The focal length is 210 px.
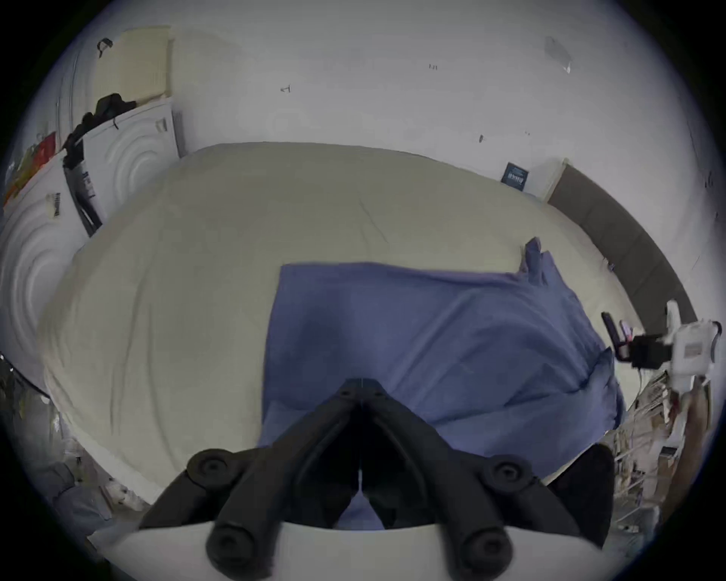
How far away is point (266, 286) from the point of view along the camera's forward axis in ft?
0.852

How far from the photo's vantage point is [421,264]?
0.328 meters

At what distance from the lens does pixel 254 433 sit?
0.157 metres

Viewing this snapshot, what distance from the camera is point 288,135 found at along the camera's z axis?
0.826 m

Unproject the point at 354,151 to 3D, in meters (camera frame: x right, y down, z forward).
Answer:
(-0.035, -0.569, 0.755)

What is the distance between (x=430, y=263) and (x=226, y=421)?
34.6cm

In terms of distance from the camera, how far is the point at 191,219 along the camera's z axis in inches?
12.95

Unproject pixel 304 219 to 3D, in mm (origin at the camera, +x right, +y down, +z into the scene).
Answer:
(-105, -128, 359)

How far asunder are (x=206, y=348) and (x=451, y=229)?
1.545 ft

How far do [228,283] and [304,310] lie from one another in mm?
121

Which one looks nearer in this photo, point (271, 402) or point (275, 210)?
point (271, 402)

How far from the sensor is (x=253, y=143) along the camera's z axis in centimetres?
79.8

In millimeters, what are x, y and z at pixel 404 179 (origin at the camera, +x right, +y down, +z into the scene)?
(122, -329, 571)

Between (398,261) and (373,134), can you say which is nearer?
(398,261)

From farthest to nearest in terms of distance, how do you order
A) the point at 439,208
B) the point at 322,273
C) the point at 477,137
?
the point at 477,137 > the point at 439,208 > the point at 322,273

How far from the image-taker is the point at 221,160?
57.5 cm

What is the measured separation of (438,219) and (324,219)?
0.243 m

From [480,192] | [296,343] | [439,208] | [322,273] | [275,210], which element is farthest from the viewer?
[480,192]

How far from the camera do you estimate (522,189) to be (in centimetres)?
98.3

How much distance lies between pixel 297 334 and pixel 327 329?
0.033m

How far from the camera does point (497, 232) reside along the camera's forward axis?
45.9 cm

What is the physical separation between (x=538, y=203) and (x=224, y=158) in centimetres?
148.4

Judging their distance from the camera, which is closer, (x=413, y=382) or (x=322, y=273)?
(x=413, y=382)
